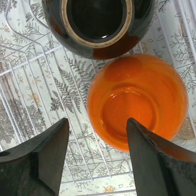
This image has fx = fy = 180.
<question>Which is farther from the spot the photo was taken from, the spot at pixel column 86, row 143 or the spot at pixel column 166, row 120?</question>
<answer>That would be the spot at pixel column 86, row 143.</answer>
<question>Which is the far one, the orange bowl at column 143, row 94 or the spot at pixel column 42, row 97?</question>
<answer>Farther: the spot at pixel column 42, row 97</answer>
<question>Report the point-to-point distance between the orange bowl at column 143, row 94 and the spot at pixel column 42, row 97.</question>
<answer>Around 18.4 cm.</answer>
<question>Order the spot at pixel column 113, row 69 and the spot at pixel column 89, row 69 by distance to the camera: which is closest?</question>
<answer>That would be the spot at pixel column 113, row 69.</answer>
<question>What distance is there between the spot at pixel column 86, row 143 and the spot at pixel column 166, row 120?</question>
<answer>I get 15.2 cm.</answer>
